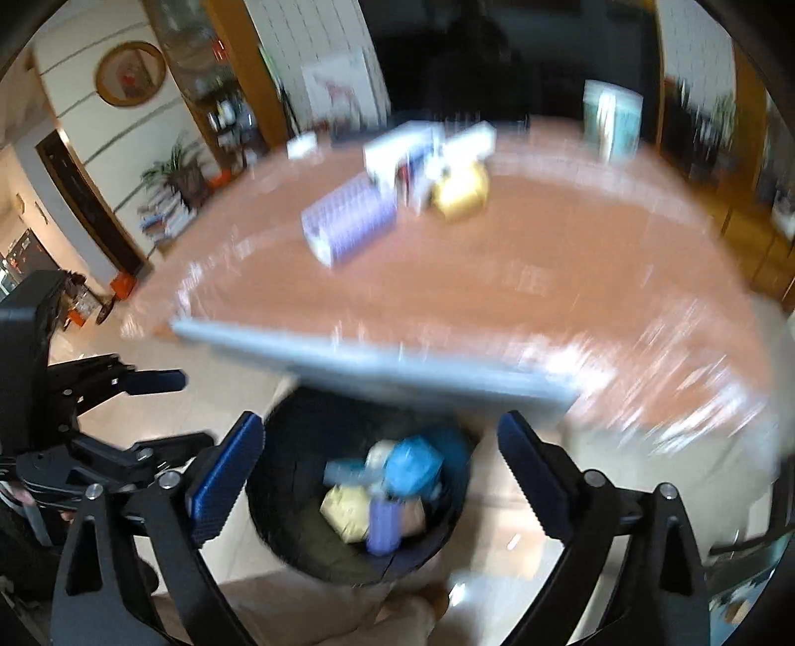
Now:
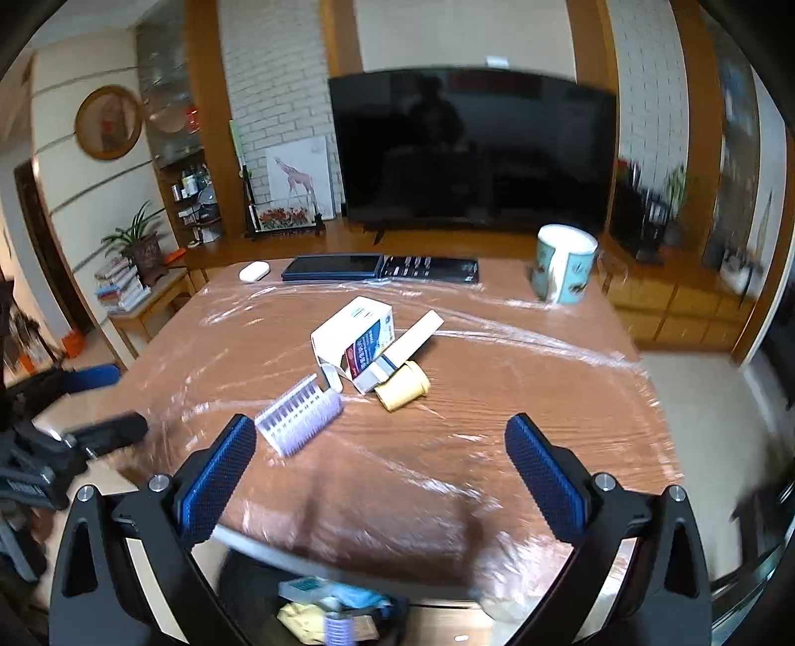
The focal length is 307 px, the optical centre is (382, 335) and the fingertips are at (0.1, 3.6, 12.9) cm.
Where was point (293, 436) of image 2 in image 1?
[343, 235]
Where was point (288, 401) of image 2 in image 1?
[337, 195]
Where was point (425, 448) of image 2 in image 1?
[487, 253]
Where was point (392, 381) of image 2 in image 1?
[448, 182]
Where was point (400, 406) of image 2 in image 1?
[458, 215]
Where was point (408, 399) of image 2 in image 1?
[466, 203]
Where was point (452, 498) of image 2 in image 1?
[520, 295]
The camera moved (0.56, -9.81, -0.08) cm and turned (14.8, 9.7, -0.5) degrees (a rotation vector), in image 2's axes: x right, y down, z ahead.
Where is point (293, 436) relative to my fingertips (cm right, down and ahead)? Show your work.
Match in image 1: (343, 235)
Lens distortion: too large to triangulate
Estimated depth ~ 23.4 cm
Right of the camera ~ -7.3 cm
Down from the camera ~ 8.3 cm
Offset = (right, down, depth) - fingertips = (-7.3, 8.3, 23.4) - (0.1, 3.6, 12.9) = (-7.4, 4.7, 10.5) cm
Between the fingers? no
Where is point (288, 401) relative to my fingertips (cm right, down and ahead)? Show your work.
Match in image 1: (337, 195)
Lens distortion: too large to triangulate
Estimated depth ~ 25.0 cm
Right of the camera ~ -8.0 cm
Down from the camera ~ 5.7 cm
Offset = (right, down, depth) - fingertips = (-8.0, 5.7, 25.0) - (0.1, 3.6, 12.9) = (-8.1, 2.1, 12.1) cm
Between the fingers? no
